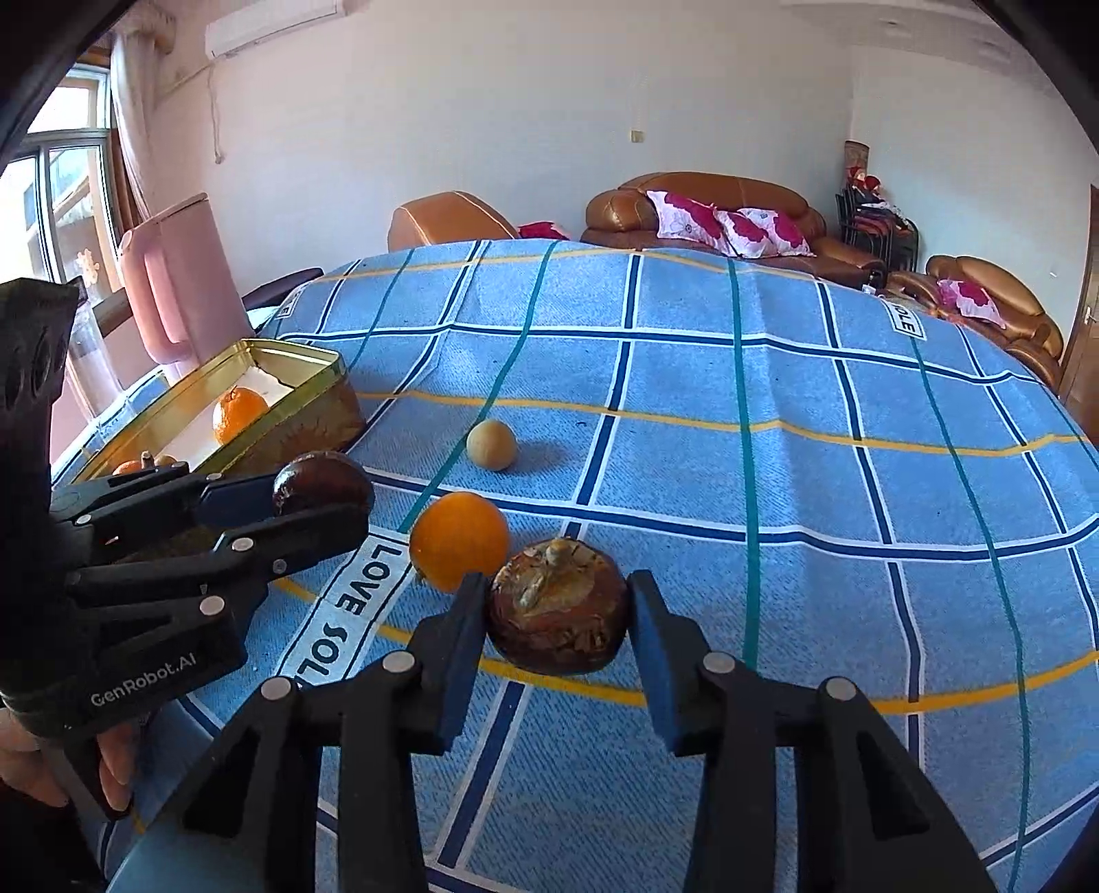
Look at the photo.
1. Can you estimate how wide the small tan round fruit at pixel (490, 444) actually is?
I'd put it at 2.6 cm.
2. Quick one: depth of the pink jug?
34.1 cm, roughly.
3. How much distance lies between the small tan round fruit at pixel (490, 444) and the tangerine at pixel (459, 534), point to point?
About 7.1 cm.
